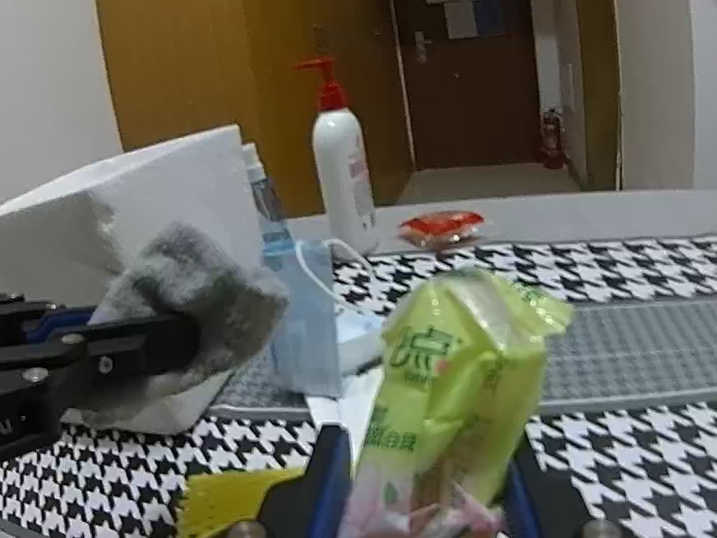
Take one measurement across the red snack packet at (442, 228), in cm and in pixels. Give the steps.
Real span ≈ 8.6 cm
Edge pixels: (403, 238), (483, 219)
Span in pixels = sqrt((483 - 403)^2 + (238 - 219)^2) = 82 px
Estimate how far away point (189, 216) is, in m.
0.293
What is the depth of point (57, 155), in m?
1.207
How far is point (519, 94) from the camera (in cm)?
361.9
